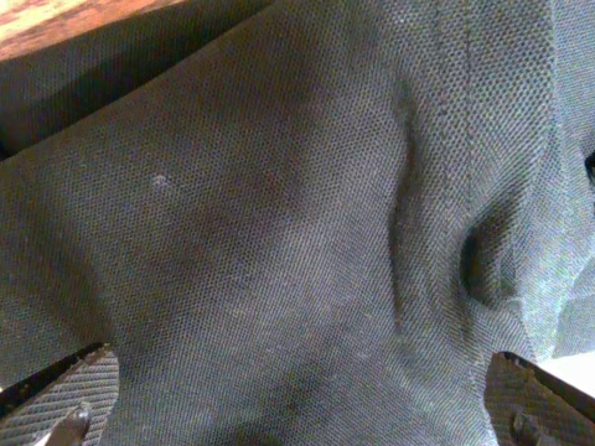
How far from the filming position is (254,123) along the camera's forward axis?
0.10m

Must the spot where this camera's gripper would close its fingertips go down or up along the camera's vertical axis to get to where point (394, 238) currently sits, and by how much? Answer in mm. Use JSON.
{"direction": "up", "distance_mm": 30}

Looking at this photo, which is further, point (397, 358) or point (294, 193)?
point (397, 358)

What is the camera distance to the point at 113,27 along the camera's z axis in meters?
0.10

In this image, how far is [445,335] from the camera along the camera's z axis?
12.0 cm

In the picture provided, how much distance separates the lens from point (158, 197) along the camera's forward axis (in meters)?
0.11

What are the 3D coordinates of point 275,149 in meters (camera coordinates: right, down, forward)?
(-0.005, -0.019, 0.102)

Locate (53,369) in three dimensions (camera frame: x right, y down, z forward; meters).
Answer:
(-0.046, 0.028, 0.077)

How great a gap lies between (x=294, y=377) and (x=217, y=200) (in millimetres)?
67

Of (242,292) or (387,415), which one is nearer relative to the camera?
(242,292)

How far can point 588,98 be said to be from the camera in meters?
0.12

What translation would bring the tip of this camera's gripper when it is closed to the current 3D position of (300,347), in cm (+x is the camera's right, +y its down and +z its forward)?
(0.0, 0.6, 3.4)

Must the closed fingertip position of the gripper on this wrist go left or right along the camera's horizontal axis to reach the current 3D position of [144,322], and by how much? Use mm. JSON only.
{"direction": "left", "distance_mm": 45}

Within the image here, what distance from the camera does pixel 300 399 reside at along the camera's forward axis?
138 millimetres

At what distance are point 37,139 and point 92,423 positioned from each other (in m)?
0.08

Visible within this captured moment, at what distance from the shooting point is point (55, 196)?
4.26 inches

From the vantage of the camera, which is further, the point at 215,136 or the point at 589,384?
the point at 589,384

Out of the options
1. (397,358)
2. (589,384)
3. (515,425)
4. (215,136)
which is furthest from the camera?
(589,384)

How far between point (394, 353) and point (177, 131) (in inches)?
3.66

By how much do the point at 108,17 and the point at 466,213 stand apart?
0.10 meters

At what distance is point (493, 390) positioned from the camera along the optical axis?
0.09 m

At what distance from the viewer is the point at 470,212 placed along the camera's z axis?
10.4 centimetres

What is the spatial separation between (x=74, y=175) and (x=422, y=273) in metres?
0.10

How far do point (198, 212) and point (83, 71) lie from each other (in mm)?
48

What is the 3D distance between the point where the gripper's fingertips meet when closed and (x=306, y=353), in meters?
0.04

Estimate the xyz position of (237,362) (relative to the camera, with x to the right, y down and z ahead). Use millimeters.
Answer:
(-19, 44, 127)

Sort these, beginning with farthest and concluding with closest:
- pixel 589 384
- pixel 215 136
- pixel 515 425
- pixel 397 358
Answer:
pixel 589 384, pixel 397 358, pixel 215 136, pixel 515 425
